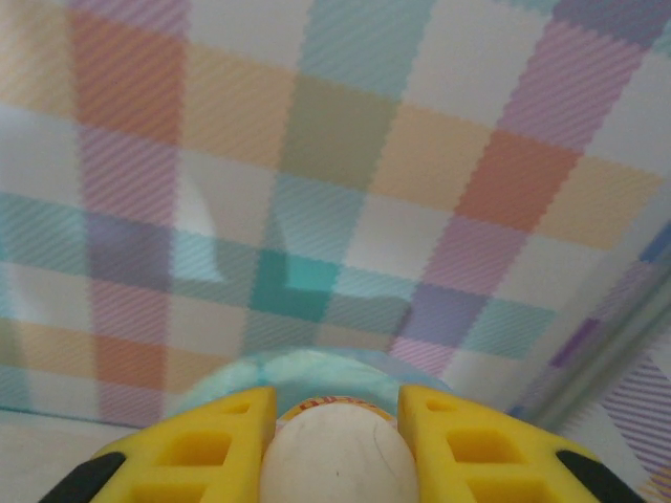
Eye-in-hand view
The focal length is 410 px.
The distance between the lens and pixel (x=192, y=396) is 0.319 metres.
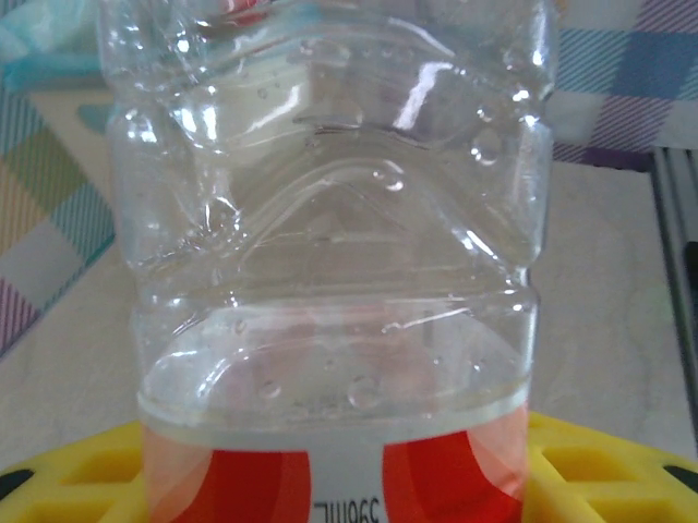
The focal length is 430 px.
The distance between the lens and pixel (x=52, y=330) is 0.513 metres.
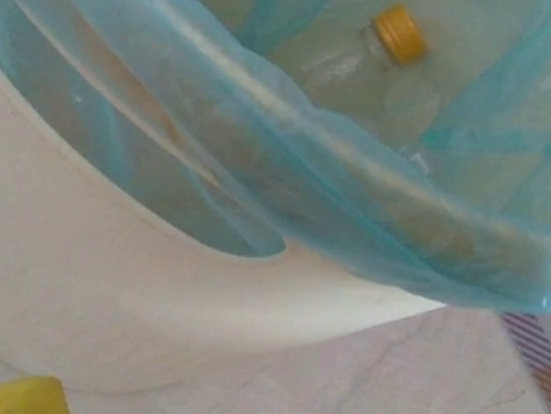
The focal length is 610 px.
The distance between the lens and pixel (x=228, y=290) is 0.155 metres.
